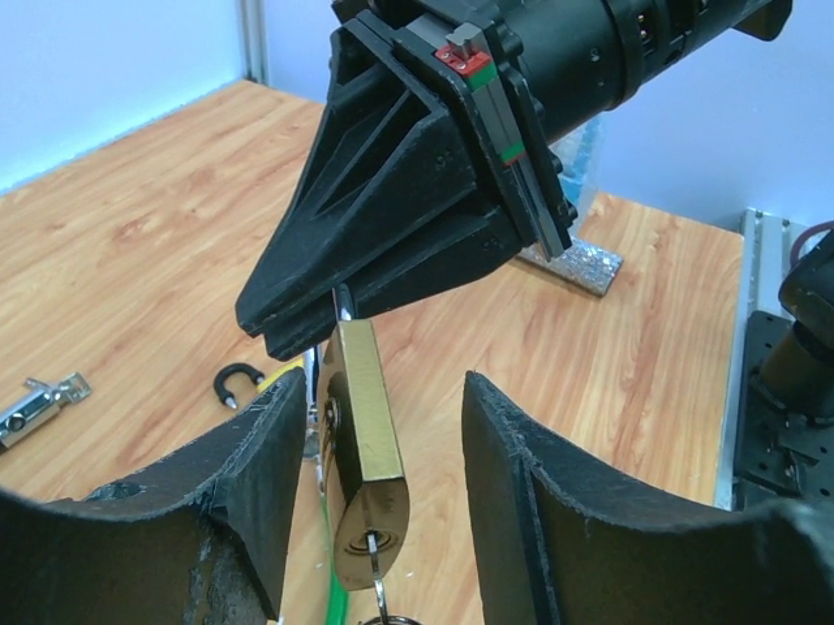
[INFO] the brass padlock near (359, 448) side-to-side offset from the fingertips (mm): left 5
[INFO] camera-to-brass padlock near (359, 448) distance (mm): 114
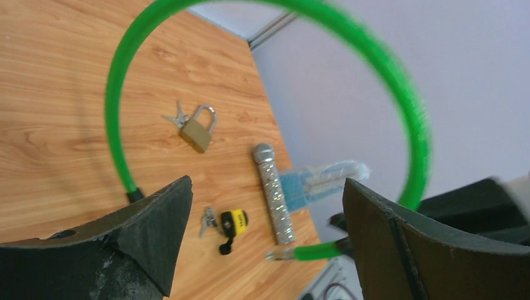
[INFO] the brass padlock near (195, 134) side-to-side offset from the fingertips (mm): left 135
[INFO] camera-to-brass padlock near (195, 134) distance (mm): 496
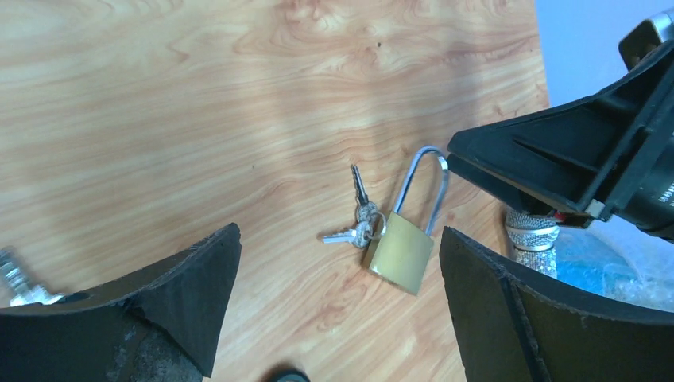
[INFO] the small key near (352, 236) side-to-side offset from the fingertips (mm): right 8
[INFO] camera-to-brass padlock near (399, 252) distance (mm): 245
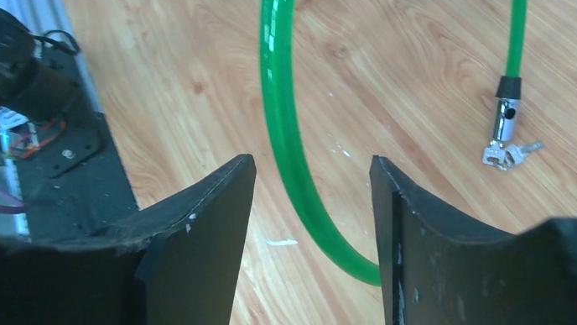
[INFO] the key near (517, 153) side-to-side offset from the fingertips (mm): right 186
[INFO] camera-to-key near (517, 153) distance (mm): 331
